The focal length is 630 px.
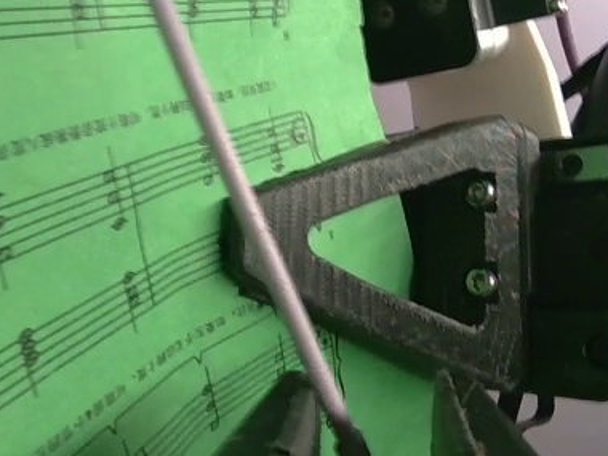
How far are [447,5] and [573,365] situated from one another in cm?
9.7

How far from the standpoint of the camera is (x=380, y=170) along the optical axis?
121mm

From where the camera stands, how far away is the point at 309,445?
8.3cm

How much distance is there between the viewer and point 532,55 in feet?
0.54

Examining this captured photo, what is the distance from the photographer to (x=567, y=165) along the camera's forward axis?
148mm

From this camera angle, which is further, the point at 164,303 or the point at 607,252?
the point at 607,252

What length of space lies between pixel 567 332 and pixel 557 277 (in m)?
0.01

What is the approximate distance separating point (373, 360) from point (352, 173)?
0.04 meters

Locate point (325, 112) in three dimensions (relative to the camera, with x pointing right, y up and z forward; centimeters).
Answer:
(0.4, 2.3, 12.5)

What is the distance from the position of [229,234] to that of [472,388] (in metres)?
0.05

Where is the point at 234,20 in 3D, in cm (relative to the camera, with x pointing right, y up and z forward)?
(-1.2, 3.6, 10.7)

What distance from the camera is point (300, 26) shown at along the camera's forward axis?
120 mm

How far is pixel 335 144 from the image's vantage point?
126 millimetres

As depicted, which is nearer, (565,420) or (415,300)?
(415,300)

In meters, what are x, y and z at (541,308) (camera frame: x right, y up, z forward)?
(0.056, -0.019, 0.146)

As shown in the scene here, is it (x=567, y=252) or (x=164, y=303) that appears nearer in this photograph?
(x=164, y=303)

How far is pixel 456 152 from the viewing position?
5.17 inches

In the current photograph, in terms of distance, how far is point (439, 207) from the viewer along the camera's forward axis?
0.14m

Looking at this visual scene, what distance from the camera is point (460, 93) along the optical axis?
7.11 inches

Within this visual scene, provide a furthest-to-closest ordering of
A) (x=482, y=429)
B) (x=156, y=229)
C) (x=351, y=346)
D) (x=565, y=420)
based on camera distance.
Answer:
(x=565, y=420)
(x=351, y=346)
(x=156, y=229)
(x=482, y=429)

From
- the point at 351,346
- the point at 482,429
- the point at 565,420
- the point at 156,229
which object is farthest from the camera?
the point at 565,420

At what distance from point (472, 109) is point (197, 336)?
112 mm
